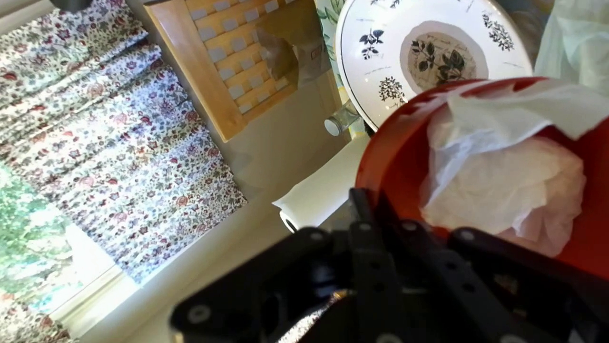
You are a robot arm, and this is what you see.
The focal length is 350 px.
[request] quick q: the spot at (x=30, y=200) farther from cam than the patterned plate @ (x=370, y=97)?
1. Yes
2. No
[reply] 1
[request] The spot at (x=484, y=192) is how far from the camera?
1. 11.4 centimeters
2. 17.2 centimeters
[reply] 2
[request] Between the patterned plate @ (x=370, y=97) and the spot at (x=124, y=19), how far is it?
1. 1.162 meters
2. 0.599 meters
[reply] 1
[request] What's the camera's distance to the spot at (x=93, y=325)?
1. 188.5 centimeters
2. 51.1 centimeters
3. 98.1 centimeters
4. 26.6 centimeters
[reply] 1
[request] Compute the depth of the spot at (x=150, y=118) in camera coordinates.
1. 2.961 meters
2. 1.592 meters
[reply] 2
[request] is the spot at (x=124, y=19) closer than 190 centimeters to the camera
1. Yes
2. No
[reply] 1
